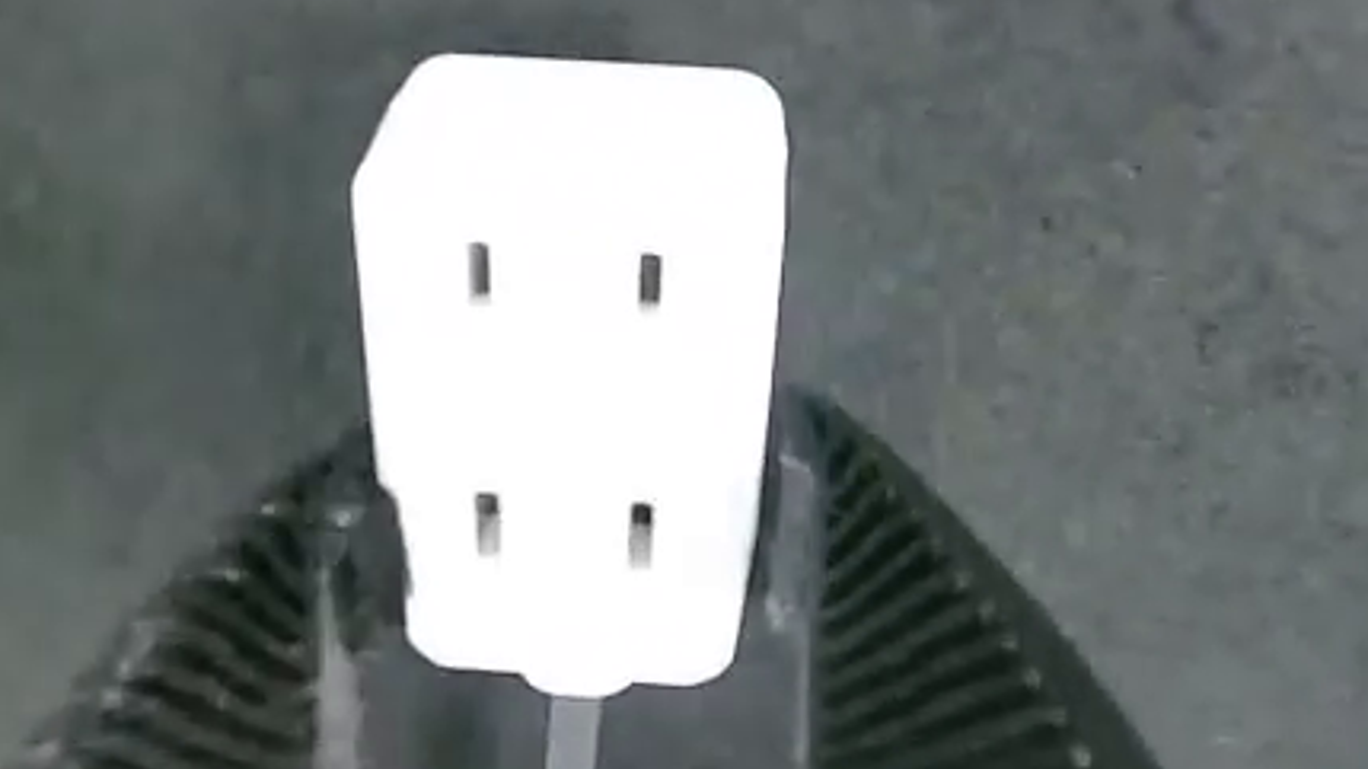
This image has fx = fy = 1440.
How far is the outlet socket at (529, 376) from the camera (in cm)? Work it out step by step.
True span: about 3.1 cm
Opposite edges: (364, 367), (768, 390)
Span in the image = sqrt((768 - 364)^2 + (390 - 367)^2) = 405 px
Depth = focal length * true span / span in the image = 1440 * 3.1 / 405 = 11.0 cm
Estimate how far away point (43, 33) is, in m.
0.127
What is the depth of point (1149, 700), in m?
0.166
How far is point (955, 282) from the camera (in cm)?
13.9
